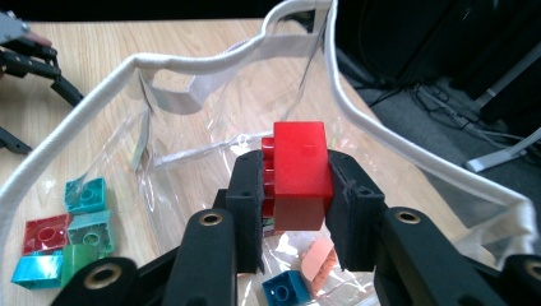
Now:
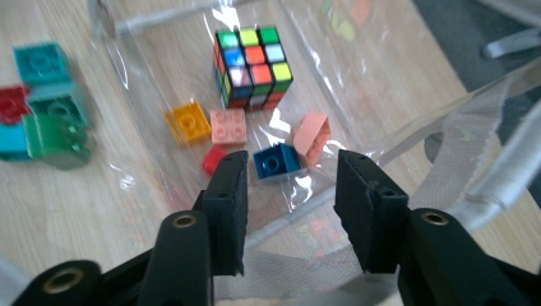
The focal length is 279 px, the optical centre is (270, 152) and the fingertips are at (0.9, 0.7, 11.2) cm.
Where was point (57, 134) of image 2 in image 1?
[89, 262]
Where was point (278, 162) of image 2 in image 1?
[288, 290]
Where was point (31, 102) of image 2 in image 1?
[70, 230]
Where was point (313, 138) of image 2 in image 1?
[320, 264]
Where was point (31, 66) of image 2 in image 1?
[77, 198]
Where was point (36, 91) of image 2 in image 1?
[76, 219]
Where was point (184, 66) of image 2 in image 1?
[204, 195]
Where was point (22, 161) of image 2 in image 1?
[45, 289]
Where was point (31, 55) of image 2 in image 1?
[79, 189]
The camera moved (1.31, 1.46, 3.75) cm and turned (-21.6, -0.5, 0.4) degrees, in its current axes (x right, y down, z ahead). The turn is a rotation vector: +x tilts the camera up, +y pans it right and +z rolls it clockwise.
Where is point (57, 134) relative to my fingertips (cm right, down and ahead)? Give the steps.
In image 1: (89, 262)
Lens distortion: small
Without the rotation = (89, 262) rotated by (21.6, 0.5, -0.4) degrees = (105, 152)
Parallax in x = 105 - 57 = 48 px
Pixels from centre = 105 - 270 = -165 px
Depth = (focal length × move right - pixels from centre × move ahead) / parallax = (279 × 1.31 - (-165) × 3.75) / 48 = (365.49 - (-618.75)) / 48 = 984.24 / 48 = 20.5 cm
Right of the camera ≈ -15.8 cm
Down from the camera ≈ -1.4 cm
From the fingertips = (right, down, depth) - fingertips = (-15.8, -1.4, 20.5) - (0.9, 0.7, 11.2) = (-16.7, -2.1, 9.3) cm
Between the fingers? no
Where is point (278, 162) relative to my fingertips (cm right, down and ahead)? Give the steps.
In image 1: (288, 290)
Lens distortion: small
Without the rotation = (288, 290) rotated by (21.6, 0.5, -0.4) degrees = (289, 175)
Parallax in y = 175 - 162 = 13 px
Pixels from centre = 175 - 152 = 23 px
Depth = (focal length × move down - pixels from centre × move ahead) / parallax = (279 × 1.46 - 23 × 3.75) / 13 = (407.34 - 86.25) / 13 = 321.09 / 13 = 24.7 cm
Right of the camera = (x - centre x) × depth / focal length = (278 - 270) × 24.7 / 279 = 0.7 cm
Down from the camera = (y - centre y) × depth / focal length = (162 - 152) × 24.7 / 279 = 0.9 cm
From the fingertips = (right, down, depth) - fingertips = (0.7, 0.9, 24.7) - (0.9, 0.7, 11.2) = (-0.2, 0.2, 13.5) cm
Between the fingers? no
